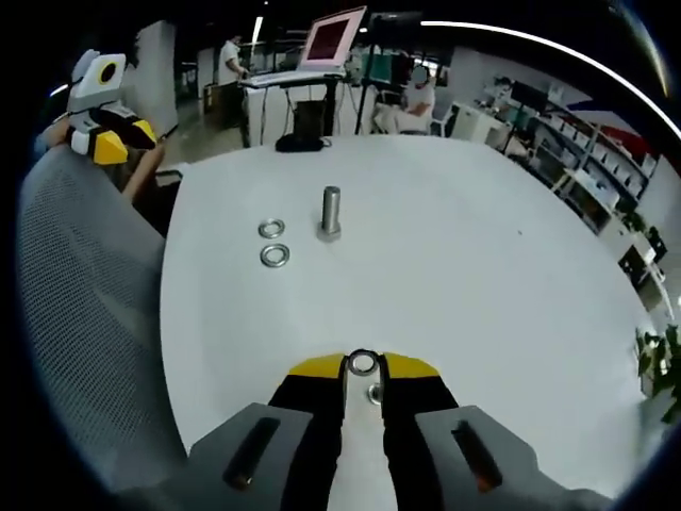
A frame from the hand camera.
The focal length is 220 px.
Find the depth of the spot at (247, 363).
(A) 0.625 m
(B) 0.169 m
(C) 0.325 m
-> (B)
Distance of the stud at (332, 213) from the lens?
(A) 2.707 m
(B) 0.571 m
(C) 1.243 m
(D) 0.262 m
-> (D)
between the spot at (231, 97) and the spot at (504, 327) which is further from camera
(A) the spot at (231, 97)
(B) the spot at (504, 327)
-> (A)
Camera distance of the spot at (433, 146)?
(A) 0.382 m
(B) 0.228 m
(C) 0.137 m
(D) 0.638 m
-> (D)
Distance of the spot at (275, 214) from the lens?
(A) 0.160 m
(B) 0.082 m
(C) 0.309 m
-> (C)
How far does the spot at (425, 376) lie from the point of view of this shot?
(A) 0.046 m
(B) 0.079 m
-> (B)
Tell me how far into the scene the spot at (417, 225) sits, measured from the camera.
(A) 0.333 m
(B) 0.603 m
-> (A)
